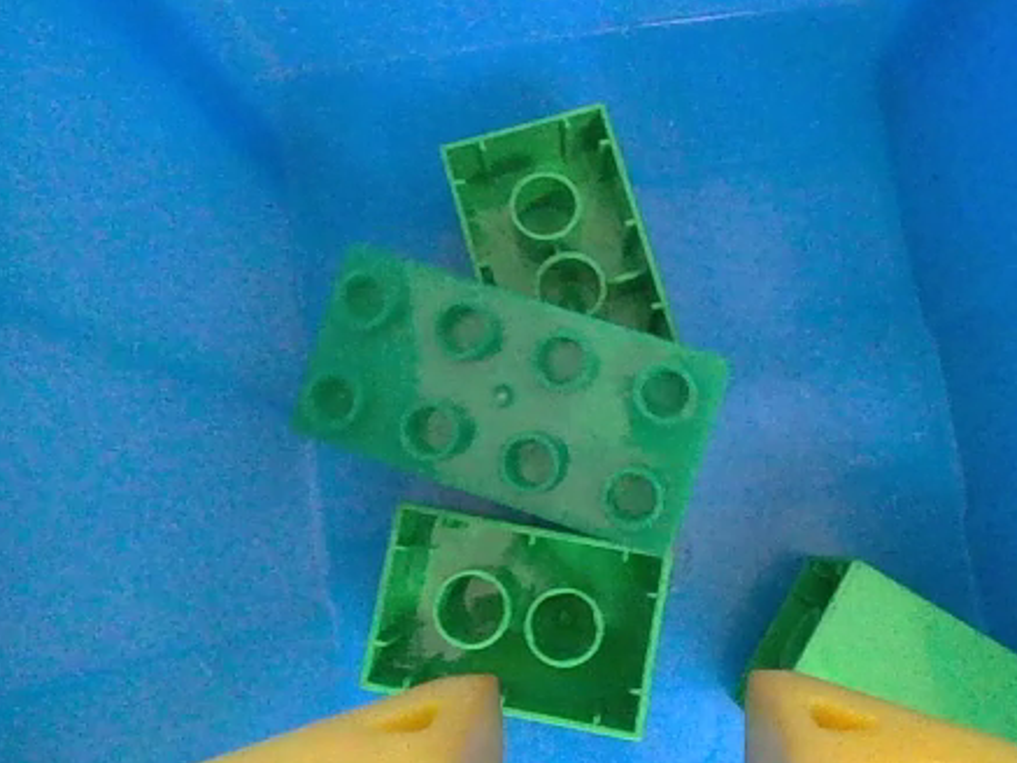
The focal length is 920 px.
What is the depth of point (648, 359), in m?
0.147
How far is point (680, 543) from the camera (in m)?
0.177
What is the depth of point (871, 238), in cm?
18.7
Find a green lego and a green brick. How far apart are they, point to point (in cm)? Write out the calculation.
Green lego: pixel (557, 612), depth ≈ 15.9 cm
Green brick: pixel (552, 412), depth ≈ 14.7 cm
Gap across the image ≈ 3.5 cm
Depth gap = 15.9 - 14.7 = 1.2 cm
Straight-line distance = √(gap across the image² + depth gap²) = √(3.5² + 1.2²) = 3.7 cm
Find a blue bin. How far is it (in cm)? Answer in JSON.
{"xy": [971, 98], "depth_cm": 15.5}
